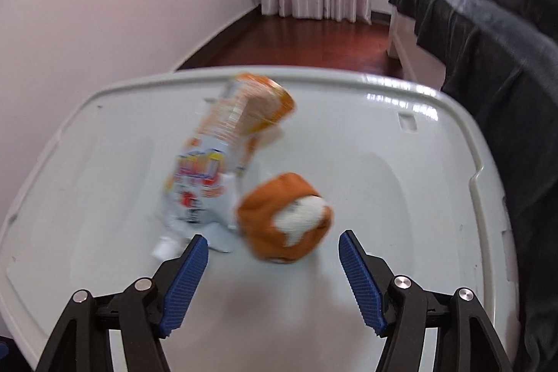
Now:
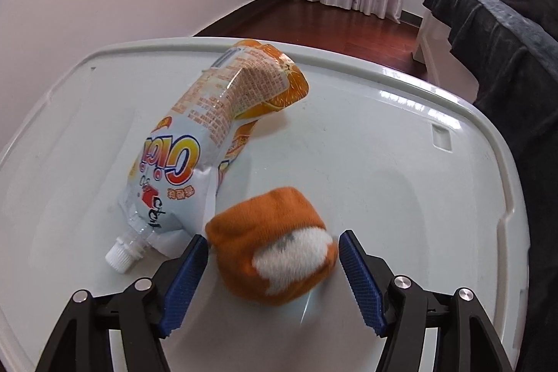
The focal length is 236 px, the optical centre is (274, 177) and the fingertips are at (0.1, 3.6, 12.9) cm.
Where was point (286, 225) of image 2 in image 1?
[293, 195]
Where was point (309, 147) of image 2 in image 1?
[303, 149]
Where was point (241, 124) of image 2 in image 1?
[247, 138]
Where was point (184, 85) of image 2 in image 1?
[191, 114]
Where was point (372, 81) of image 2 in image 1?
[347, 88]
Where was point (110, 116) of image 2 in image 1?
[130, 146]
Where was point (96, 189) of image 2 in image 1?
[131, 205]
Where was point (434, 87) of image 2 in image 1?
[399, 82]
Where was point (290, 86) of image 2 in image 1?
[281, 104]
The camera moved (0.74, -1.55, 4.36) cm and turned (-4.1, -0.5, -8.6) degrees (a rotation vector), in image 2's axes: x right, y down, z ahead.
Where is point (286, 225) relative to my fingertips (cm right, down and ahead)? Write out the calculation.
In image 1: (293, 195)
Lens distortion: small
Corrected for the turn = (293, 195) rotated by (4.1, 0.5, 8.6) degrees = (293, 181)
Shift in y = 181 - 225 = -44 px
Pixels from centre = 181 - 177 = 4 px
Depth = (focal length * move down - pixels from centre * move ahead) / shift = (236 * (-1.55) - 4 * 4.36) / (-44) = (-365.8 - 17.44) / (-44) = -383.24 / (-44) = 8.7 cm
Right of the camera = (x - centre x) * depth / focal length = (286 - 274) * 8.7 / 236 = 0.4 cm
Down from the camera = (y - centre y) * depth / focal length = (225 - 177) * 8.7 / 236 = 1.8 cm
Offset = (right, down, depth) - fingertips = (0.4, 1.8, 8.7) - (0.1, 3.6, 12.9) = (0.3, -1.8, -4.2) cm
Between the fingers? no
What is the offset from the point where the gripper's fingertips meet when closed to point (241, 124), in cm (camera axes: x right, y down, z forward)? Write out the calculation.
In image 1: (247, 138)
Lens distortion: too large to triangulate
Estimated depth ≈ 14.1 cm
Right of the camera = (x - centre x) * depth / focal length = (241 - 274) * 14.1 / 236 = -2.0 cm
Down from the camera = (y - centre y) * depth / focal length = (124 - 177) * 14.1 / 236 = -3.2 cm
Offset = (right, down, depth) - fingertips = (-2.0, -3.2, 14.1) - (0.1, 3.6, 12.9) = (-2.1, -6.8, 1.2) cm
Between the fingers? no
